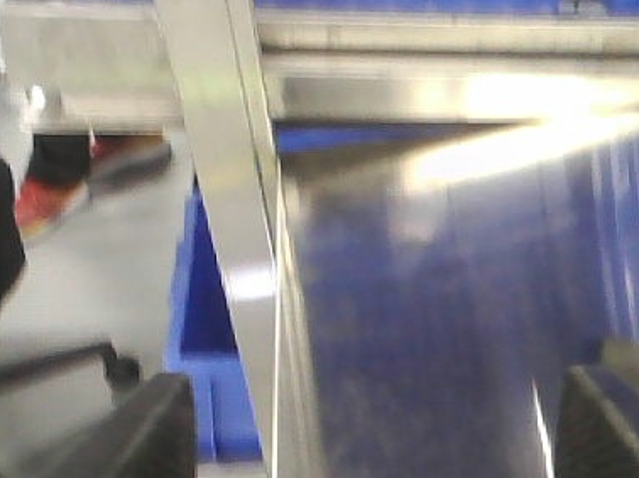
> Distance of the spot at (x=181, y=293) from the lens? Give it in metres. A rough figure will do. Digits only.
0.97
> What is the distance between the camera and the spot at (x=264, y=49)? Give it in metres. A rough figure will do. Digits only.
0.66
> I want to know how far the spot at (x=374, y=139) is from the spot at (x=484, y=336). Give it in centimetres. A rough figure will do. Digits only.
25
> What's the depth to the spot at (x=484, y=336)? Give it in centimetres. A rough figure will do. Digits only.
46
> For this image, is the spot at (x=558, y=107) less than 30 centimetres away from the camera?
No
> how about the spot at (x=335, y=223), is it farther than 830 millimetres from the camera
No
